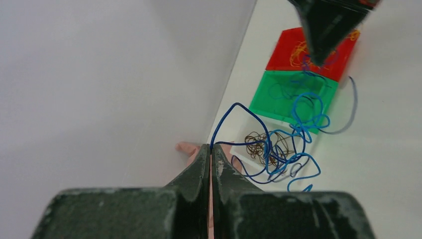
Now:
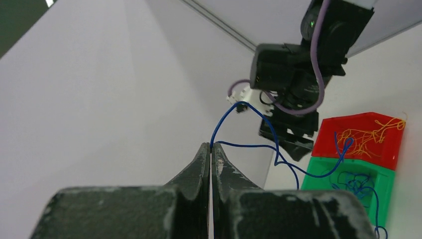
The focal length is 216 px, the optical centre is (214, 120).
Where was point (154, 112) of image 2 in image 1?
[91, 16]
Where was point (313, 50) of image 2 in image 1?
moved
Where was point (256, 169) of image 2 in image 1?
[213, 86]
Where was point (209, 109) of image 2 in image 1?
[161, 17]
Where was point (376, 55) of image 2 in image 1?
out of view
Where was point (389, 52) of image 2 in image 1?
out of view
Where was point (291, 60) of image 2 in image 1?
moved
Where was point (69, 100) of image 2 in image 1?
out of view
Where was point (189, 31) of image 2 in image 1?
out of view
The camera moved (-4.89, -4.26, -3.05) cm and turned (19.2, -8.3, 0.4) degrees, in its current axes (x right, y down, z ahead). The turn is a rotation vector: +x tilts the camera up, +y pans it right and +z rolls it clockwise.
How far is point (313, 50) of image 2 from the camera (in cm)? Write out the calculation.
Same point in image 1: it moved, so can't triangulate
Depth by eye ~ 27.6 cm
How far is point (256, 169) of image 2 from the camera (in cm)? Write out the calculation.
Same point in image 1: (213, 86)
Lens distortion: small
With the camera's turn undone = (213, 86) rotated by (-19.2, 8.3, -0.4) degrees = (245, 159)
Shift in x = 245 - 256 = -11 px
Pixels from centre = 245 - 214 = 31 px
Depth = (focal length * move right - pixels from centre * move ahead) / shift = (216 * (-4.89) - 31 * (-3.05)) / (-11) = (-1056.24 - (-94.55)) / (-11) = -961.69 / (-11) = 87.4 cm
